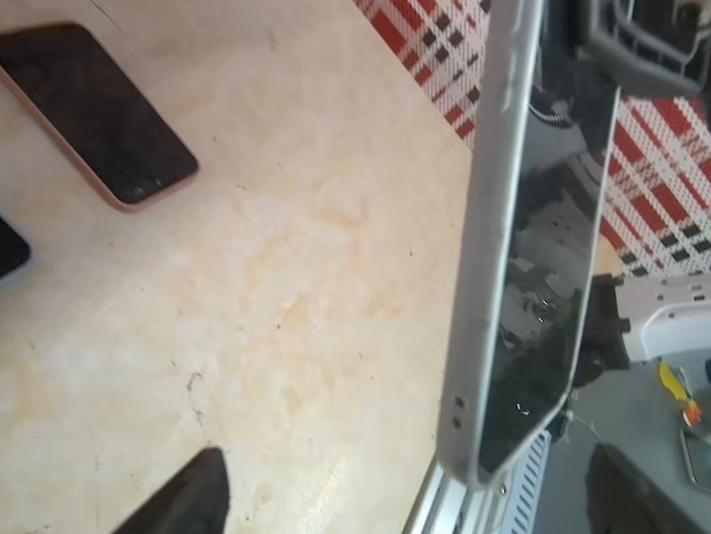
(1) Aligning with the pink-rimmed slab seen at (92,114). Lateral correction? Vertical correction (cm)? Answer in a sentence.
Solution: Lining up the fingers on the pink-rimmed slab seen at (92,114) means moving them 23.5 centimetres left and 1.4 centimetres up.
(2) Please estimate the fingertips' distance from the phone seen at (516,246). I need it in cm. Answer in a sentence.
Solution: The Euclidean distance from the gripper fingertips to the phone seen at (516,246) is 5.3 centimetres.
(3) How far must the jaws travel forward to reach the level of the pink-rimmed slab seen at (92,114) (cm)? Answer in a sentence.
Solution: Only counting the approach direction, the pink-rimmed slab seen at (92,114) is forward of the fingertip plane by 26.7 centimetres.
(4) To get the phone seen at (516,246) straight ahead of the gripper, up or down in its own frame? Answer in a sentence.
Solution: In the gripper's frame, pointing straight at the phone seen at (516,246) requires the gripper to move up.
